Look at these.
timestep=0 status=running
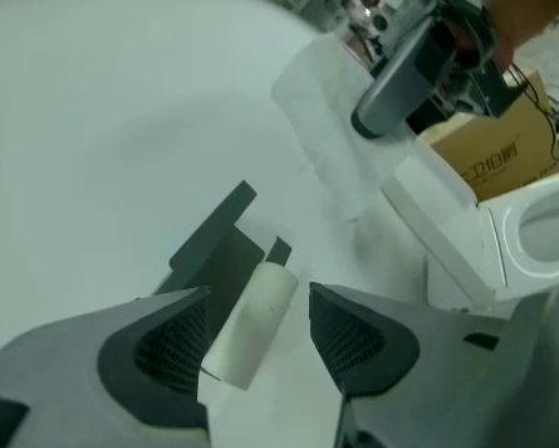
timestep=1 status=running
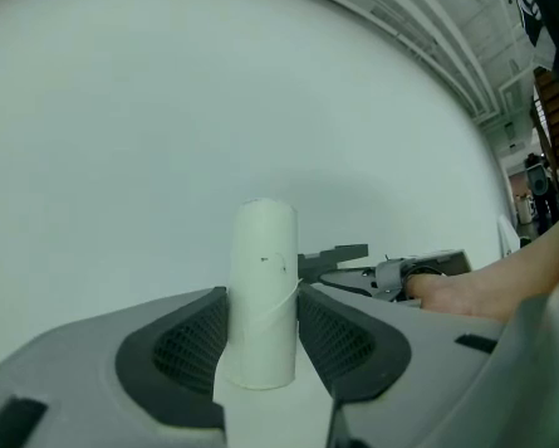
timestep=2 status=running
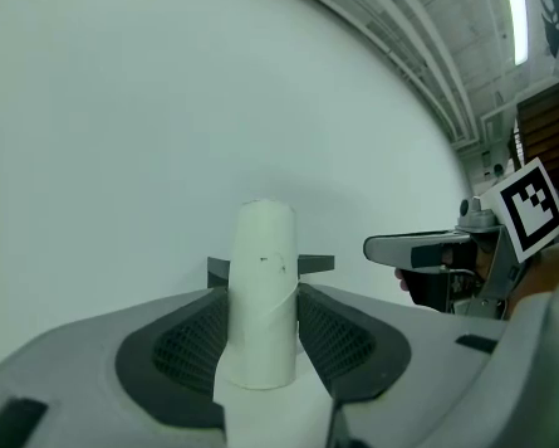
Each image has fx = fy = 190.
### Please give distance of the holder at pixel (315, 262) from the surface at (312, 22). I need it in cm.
109.8 centimetres

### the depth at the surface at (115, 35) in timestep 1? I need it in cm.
23.0 centimetres

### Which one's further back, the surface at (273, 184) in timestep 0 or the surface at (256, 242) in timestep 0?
The surface at (273, 184) in timestep 0

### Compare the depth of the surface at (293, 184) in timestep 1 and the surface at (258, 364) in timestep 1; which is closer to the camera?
The surface at (258, 364) in timestep 1

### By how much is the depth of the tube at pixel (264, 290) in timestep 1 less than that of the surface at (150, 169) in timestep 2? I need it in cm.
12.6 centimetres

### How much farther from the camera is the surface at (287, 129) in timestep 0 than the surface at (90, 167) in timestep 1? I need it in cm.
20.9 centimetres

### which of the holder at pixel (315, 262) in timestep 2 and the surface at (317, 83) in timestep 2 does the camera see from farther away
The surface at (317, 83) in timestep 2

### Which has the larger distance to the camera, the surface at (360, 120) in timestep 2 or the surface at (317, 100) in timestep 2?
The surface at (360, 120) in timestep 2

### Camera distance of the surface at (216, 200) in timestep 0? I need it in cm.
25.8 centimetres

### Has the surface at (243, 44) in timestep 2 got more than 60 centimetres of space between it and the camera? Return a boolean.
False

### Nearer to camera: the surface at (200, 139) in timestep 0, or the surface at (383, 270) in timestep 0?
The surface at (200, 139) in timestep 0

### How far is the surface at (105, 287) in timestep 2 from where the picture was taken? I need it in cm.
19.0 centimetres

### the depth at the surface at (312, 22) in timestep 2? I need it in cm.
62.3 centimetres

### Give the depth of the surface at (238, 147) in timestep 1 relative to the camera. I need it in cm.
34.0 centimetres

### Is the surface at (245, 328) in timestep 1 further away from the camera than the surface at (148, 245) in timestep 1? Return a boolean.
False

